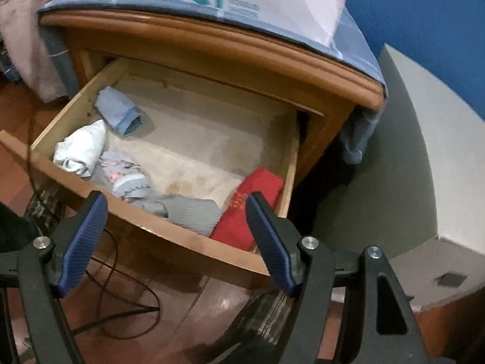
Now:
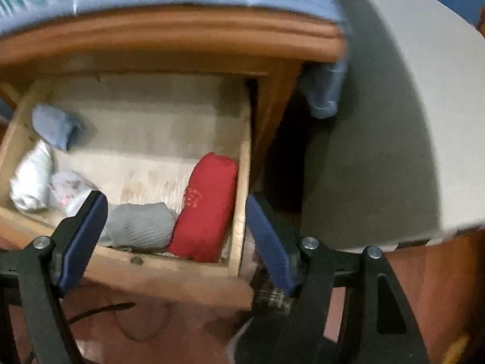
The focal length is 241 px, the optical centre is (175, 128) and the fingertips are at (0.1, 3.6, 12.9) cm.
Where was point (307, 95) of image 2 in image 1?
[344, 141]
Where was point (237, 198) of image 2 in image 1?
[279, 207]
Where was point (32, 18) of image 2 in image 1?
[170, 6]
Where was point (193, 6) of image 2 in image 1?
[303, 47]
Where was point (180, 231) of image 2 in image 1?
[223, 226]
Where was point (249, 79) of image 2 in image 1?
[304, 117]
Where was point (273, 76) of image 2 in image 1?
[326, 117]
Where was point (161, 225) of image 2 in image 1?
[208, 218]
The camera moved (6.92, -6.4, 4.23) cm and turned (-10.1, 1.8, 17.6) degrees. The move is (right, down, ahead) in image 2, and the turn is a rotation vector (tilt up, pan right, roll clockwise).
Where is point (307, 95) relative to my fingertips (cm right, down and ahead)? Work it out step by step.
Match in image 1: (344, 141)
Lens distortion: too large to triangulate
Estimated depth ≈ 22.7 cm
Right of the camera ≈ 14.1 cm
Down from the camera ≈ -3.4 cm
Offset = (right, down, depth) − fingertips = (14.1, -3.4, 22.7) − (0.1, 3.6, 12.9) = (14.0, -7.0, 9.8) cm
Would closing now pinch that exact spot? no
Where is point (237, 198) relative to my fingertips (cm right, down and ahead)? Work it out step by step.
Match in image 1: (279, 207)
Lens distortion: significant, but it mostly cancels in the depth
Corrected for the turn = (279, 207) rotated by (10.1, -1.8, -17.6) degrees = (279, 130)
Parallax in y = 130 − 198 = -68 px
Pixels from centre = 130 − 128 = 2 px
Depth = (focal length × move down − pixels from centre × move ahead) ÷ parallax = (241 × (-6.4) − 2 × 4.23) ÷ (-68) = (-1542.4 − 8.46) ÷ (-68) = -1550.86 ÷ (-68) = 22.8 cm
Right of the camera ≈ 6.1 cm
Down from the camera ≈ 7.0 cm
Offset = (right, down, depth) − fingertips = (6.1, 7.0, 22.8) − (0.1, 3.6, 12.9) = (6.0, 3.4, 9.9) cm
Would closing now pinch that exact spot? no
